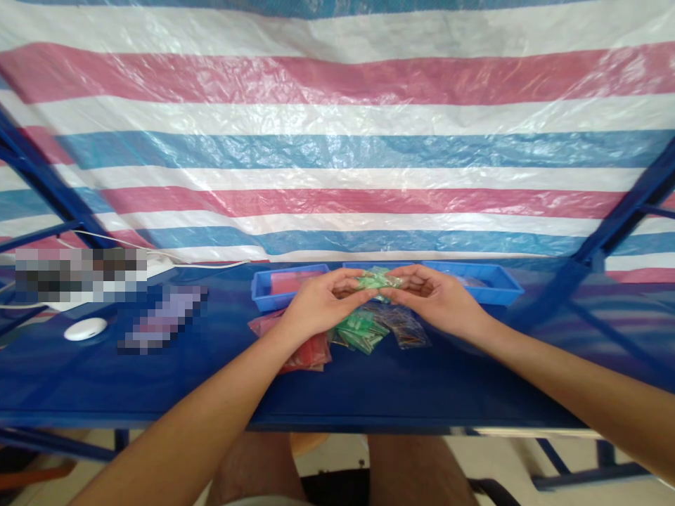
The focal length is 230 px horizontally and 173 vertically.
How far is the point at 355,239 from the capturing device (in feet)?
1.883

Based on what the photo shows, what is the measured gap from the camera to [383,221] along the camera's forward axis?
56.5 centimetres

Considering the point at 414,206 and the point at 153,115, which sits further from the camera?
the point at 414,206

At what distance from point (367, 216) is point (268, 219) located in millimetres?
235

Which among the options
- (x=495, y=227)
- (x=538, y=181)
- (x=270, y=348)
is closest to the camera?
(x=270, y=348)

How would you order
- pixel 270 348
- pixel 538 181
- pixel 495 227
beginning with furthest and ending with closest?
pixel 495 227, pixel 538 181, pixel 270 348

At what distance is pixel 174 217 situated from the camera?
0.542 m

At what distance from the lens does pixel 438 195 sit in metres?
0.532

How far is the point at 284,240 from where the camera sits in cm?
56.9

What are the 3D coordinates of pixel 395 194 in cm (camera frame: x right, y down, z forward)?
(12.7, -17.2, 51.6)

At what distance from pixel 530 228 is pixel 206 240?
0.801 m

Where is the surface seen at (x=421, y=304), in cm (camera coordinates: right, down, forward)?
(10.6, 8.6, 29.2)

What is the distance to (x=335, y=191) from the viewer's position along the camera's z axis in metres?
0.509

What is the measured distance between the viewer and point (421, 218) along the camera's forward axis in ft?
1.848

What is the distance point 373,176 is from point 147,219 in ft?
1.819

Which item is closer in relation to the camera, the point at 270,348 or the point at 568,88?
the point at 270,348

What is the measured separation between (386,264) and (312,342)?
0.247 metres

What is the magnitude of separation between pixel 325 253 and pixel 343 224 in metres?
0.112

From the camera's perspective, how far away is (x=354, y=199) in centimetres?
52.3

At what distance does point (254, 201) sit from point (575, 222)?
2.314ft

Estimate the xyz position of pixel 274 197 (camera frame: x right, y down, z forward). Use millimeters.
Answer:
(-141, -164, 507)

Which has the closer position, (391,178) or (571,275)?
(391,178)

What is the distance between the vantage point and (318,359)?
11.57 inches
